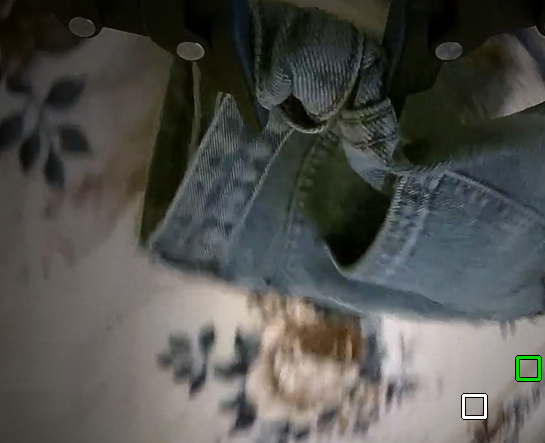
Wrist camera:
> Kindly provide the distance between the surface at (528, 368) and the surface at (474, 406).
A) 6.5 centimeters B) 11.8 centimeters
B
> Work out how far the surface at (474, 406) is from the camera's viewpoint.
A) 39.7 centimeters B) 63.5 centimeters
A
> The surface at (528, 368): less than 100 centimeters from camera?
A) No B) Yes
B
